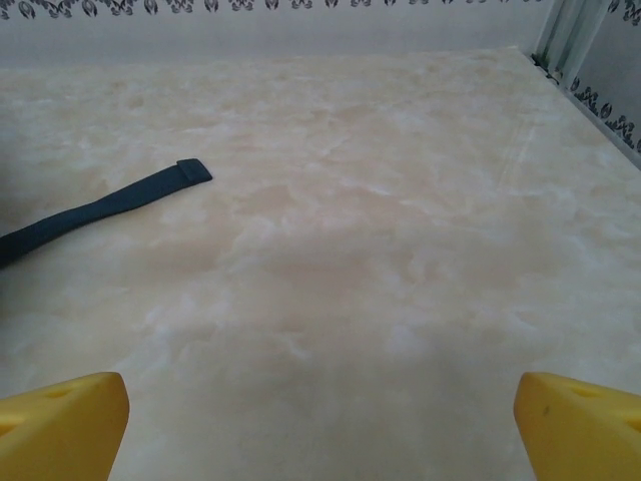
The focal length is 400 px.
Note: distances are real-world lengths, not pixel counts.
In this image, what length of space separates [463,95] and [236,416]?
1.028 ft

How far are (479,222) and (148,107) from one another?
27.8 cm

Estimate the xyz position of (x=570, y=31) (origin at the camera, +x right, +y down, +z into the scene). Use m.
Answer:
(0.264, -0.226, 0.413)

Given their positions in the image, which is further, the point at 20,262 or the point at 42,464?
the point at 20,262

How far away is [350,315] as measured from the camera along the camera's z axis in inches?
7.58

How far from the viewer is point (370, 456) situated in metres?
0.149

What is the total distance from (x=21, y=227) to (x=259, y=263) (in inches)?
5.90

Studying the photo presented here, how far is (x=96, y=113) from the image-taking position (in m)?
0.325

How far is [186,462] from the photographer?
14.9cm

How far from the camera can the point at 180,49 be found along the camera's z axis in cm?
40.6

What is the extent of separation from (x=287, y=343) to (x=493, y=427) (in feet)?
0.303

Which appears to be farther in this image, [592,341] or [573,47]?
[573,47]

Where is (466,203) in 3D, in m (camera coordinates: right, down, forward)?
(0.091, -0.026, 0.247)

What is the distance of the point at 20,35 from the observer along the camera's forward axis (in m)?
0.392

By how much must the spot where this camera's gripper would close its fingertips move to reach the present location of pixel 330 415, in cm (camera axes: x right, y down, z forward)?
(0.3, 3.4, 6.7)

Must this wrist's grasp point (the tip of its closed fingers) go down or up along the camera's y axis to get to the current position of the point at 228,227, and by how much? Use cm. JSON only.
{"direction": "up", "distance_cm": 4.5}

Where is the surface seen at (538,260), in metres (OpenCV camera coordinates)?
(0.120, 0.008, 0.215)

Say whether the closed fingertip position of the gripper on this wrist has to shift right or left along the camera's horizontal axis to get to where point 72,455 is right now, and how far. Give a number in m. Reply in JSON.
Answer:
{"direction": "left", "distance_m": 0.048}

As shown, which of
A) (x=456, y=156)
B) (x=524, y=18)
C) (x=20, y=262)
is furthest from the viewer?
(x=524, y=18)

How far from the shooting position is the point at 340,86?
355 millimetres

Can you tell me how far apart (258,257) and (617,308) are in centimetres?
18.5

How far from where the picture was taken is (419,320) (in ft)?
0.624

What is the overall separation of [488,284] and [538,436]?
126mm

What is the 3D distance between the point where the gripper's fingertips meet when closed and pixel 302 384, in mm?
80

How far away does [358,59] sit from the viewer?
0.393 m

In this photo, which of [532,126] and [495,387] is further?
[532,126]

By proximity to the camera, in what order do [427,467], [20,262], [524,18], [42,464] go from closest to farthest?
[42,464], [427,467], [20,262], [524,18]
